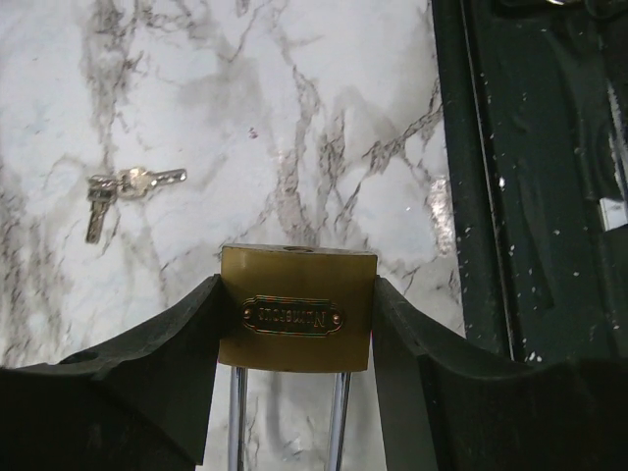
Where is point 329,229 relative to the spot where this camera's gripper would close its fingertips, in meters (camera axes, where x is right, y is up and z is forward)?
(0.013, 0.025, 0.058)

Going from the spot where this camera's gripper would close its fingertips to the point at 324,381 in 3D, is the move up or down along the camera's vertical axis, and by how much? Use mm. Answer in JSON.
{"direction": "down", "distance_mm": 52}

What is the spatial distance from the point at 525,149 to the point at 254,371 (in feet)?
0.60

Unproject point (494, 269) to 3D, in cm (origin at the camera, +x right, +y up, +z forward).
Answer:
(9.1, -1.5, 19.5)

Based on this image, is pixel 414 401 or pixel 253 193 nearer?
pixel 414 401

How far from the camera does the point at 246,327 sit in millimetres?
137

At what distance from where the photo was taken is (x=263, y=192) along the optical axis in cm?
21.5

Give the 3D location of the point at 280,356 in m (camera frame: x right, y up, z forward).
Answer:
(-0.013, -0.042, 0.137)

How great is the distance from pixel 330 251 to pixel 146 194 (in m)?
0.13

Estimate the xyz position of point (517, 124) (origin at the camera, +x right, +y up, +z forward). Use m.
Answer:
(0.108, 0.063, 0.205)

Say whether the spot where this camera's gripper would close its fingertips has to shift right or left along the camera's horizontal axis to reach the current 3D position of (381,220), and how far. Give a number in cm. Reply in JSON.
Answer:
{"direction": "right", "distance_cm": 4.1}

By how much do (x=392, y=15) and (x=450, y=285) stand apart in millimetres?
160

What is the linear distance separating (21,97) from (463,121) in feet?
0.90

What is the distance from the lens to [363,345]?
14.1 centimetres

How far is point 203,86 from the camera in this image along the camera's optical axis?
0.757 feet

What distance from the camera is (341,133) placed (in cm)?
21.5

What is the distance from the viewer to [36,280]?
8.74 inches

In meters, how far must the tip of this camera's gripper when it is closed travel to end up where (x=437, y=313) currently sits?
0.08

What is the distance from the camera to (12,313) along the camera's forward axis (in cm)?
22.0

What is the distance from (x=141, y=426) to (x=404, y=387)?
0.183ft

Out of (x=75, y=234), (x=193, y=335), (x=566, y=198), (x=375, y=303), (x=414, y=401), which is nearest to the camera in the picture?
(x=414, y=401)

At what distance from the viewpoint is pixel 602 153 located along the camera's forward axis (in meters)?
0.20

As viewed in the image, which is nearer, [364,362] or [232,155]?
[364,362]

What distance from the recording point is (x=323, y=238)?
20.6cm

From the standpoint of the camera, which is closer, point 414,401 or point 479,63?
point 414,401

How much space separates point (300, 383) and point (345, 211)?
9.2cm

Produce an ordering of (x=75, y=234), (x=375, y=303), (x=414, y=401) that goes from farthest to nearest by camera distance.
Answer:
(x=75, y=234) > (x=375, y=303) > (x=414, y=401)
